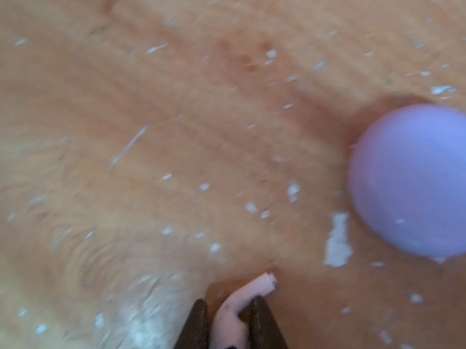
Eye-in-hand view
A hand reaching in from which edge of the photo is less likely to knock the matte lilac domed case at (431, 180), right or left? Left
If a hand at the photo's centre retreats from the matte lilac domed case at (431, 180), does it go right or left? Left
